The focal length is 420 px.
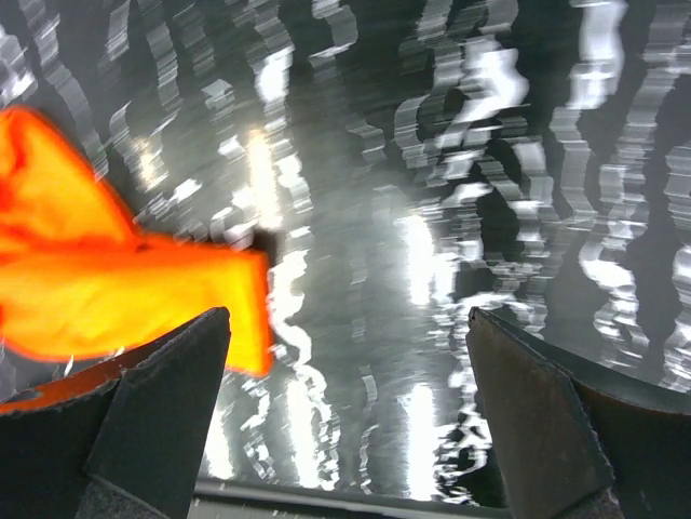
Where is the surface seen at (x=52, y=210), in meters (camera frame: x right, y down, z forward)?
(-0.218, -0.039, 0.306)

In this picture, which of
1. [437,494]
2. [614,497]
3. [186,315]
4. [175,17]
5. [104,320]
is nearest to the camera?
[614,497]

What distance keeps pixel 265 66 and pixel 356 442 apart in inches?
11.83

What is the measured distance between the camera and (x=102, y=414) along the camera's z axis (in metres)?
0.075

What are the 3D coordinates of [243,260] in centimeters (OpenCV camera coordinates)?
(-6.9, -0.3, 27.5)

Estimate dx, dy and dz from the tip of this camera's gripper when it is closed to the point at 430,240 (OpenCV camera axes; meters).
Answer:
(0.054, -0.035, 0.128)

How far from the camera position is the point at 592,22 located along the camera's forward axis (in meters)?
0.214

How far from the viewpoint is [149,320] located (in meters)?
0.297

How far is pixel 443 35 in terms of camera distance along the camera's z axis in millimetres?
227

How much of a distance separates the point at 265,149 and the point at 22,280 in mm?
209

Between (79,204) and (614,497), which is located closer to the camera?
(614,497)

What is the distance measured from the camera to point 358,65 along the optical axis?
241mm

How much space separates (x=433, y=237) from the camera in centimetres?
27.6

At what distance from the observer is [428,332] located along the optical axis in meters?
0.306

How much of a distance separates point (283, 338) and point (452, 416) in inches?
5.84

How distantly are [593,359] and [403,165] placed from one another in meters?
0.190

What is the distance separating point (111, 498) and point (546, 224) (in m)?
0.256

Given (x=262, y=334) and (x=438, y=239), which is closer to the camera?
(x=438, y=239)

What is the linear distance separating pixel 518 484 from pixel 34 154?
0.347m

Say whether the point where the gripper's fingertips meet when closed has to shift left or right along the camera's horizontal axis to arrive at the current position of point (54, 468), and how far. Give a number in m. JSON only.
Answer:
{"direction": "left", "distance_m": 0.043}

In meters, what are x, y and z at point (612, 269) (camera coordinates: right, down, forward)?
(0.166, 0.004, 0.265)

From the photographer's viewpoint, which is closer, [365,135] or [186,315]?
[365,135]

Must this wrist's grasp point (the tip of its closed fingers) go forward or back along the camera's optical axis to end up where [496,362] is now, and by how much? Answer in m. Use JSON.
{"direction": "back", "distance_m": 0.029}

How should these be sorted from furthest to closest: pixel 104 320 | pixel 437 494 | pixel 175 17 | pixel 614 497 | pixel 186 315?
pixel 437 494
pixel 104 320
pixel 186 315
pixel 175 17
pixel 614 497

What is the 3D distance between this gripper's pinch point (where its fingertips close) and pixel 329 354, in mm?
188

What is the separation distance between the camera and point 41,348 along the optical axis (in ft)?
1.156

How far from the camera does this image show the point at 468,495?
1.212 ft
